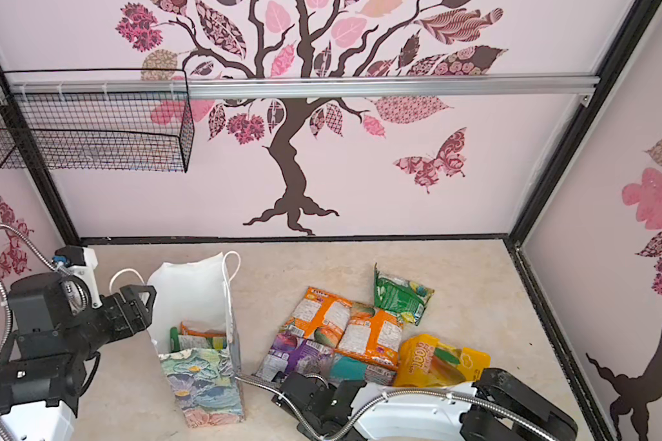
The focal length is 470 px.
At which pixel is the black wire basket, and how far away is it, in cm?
(153, 135), 83.0 cm
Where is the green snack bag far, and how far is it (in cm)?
(408, 300), 105.7 cm
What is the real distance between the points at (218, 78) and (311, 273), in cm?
49.0
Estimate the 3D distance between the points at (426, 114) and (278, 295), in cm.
52.1
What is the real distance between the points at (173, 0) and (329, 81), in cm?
32.6
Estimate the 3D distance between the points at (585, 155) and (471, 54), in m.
0.365
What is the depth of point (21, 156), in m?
1.013
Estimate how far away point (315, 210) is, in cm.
122.3
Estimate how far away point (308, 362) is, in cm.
96.5
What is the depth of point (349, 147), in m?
1.085
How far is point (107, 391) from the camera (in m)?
0.960
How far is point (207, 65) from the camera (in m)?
0.925
